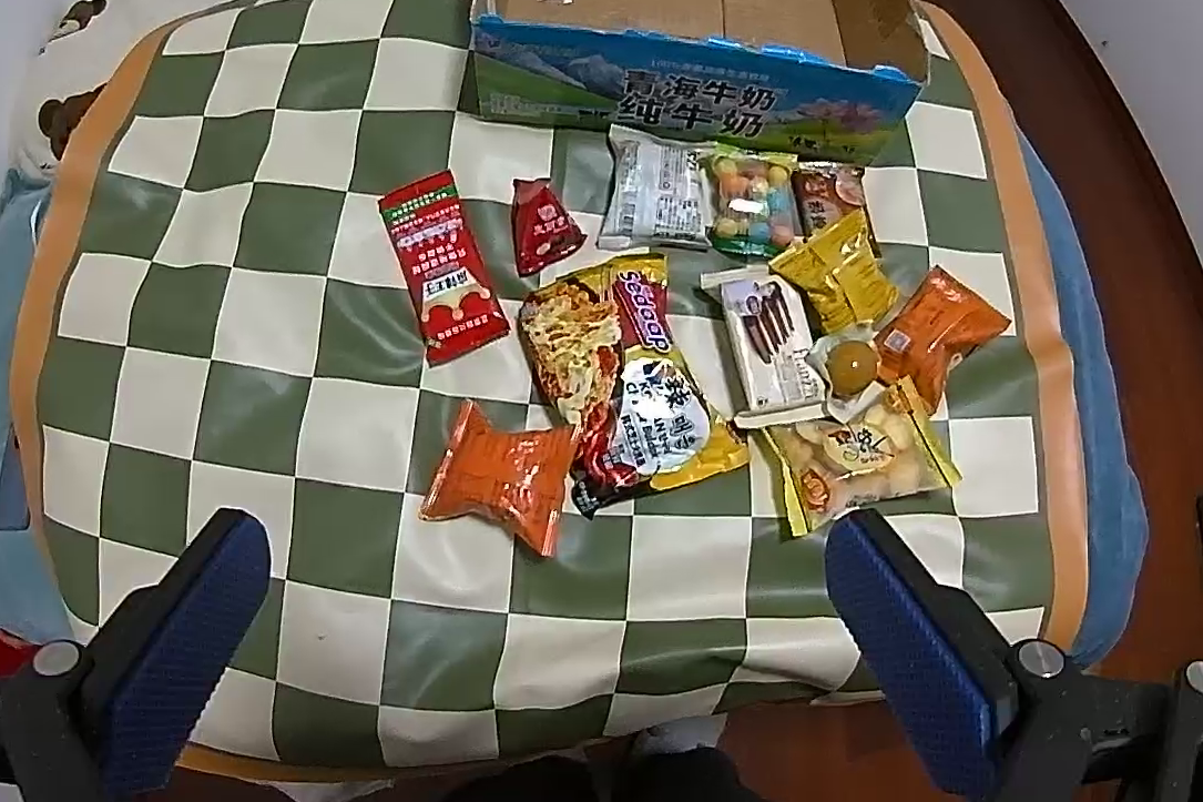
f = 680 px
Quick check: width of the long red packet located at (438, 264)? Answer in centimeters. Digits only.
6.1
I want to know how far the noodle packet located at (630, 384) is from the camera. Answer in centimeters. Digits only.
47.5
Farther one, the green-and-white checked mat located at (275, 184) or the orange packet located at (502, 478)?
green-and-white checked mat
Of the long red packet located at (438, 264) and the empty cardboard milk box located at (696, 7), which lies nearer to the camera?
long red packet
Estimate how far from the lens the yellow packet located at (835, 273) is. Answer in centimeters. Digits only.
50.4
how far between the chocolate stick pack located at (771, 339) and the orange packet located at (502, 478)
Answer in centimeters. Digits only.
22.2
